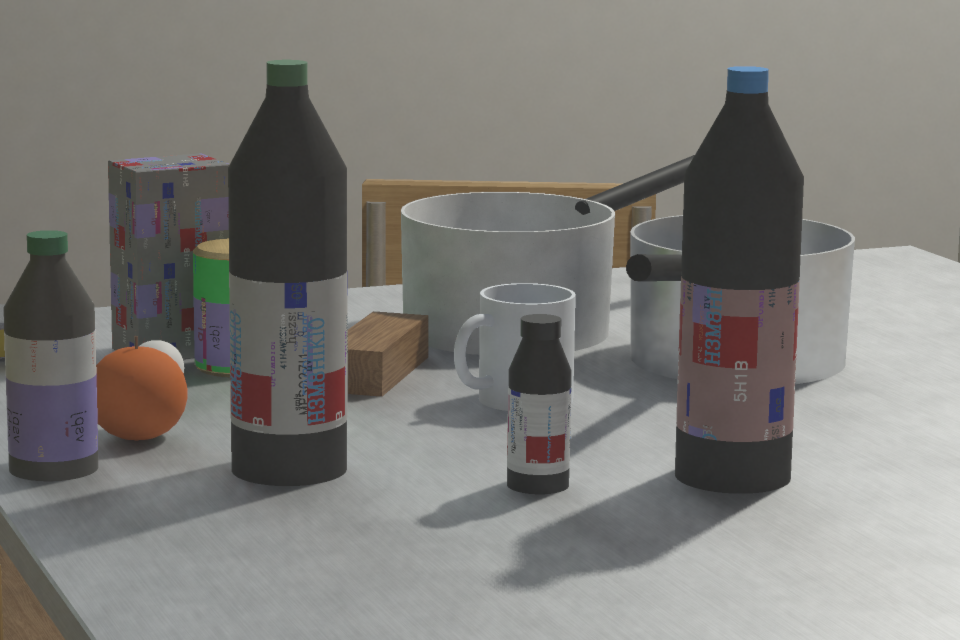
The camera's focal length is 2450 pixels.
In this picture, how far from the camera is the bottle at <739, 298> in meters? A rough figure will do.
=> about 1.8 m
Quick check: how far is the block at <384, 351> from the bottle at <739, 298> in meters? A rough figure will do.
=> about 0.4 m
What is the depth value of the spot at pixel <353, 332> in meters? A rough figure will do.
=> about 2.1 m
Does the spot at pixel <935, 100> lie farther from the camera than the spot at pixel <529, 220>? Return a boolean.
=> true
The spot at pixel <353, 332> from the spot at pixel <935, 100>, distance in meters? A rough figure will do.
=> about 2.5 m
